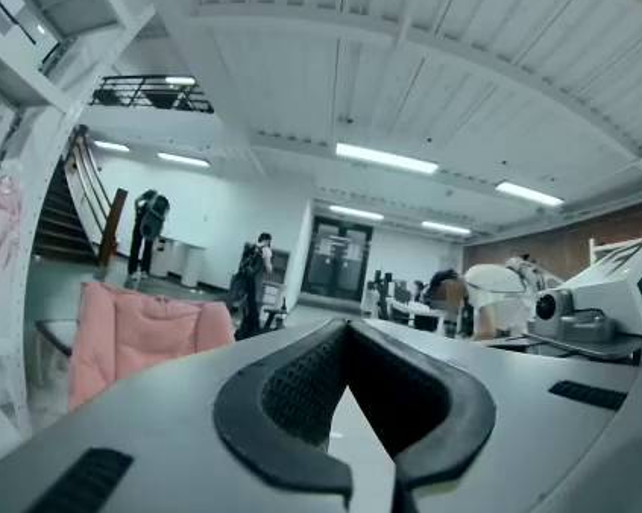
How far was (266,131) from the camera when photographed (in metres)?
2.967

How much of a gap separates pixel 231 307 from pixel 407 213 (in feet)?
12.458

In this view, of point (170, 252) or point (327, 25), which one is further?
point (170, 252)

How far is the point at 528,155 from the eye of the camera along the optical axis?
204.2 cm

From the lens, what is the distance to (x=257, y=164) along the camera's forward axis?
3.771m

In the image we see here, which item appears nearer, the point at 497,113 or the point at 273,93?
the point at 497,113

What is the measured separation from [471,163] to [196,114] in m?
4.227

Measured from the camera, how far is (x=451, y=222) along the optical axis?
447.1 centimetres

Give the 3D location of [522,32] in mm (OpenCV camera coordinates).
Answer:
(1391, -1467, 741)

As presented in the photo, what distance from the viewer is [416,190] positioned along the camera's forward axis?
386.5 cm

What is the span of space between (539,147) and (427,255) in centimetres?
328.7

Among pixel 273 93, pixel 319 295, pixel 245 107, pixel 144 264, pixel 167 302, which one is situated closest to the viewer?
pixel 167 302

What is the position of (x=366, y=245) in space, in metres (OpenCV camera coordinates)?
(0.970, -0.229, 4.858)

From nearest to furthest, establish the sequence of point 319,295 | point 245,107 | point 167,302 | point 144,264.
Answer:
point 167,302, point 245,107, point 144,264, point 319,295

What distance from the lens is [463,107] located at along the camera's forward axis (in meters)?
1.683

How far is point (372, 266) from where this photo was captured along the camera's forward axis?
15.925ft

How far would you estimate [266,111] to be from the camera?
8.191ft

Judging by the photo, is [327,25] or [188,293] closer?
[327,25]

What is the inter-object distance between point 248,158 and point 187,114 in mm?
1360

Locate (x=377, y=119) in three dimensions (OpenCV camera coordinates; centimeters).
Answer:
(62.7, -154.1, 223.5)

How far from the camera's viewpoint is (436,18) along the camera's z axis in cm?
91.9

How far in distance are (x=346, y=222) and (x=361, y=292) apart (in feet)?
5.011

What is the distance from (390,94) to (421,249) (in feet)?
12.241
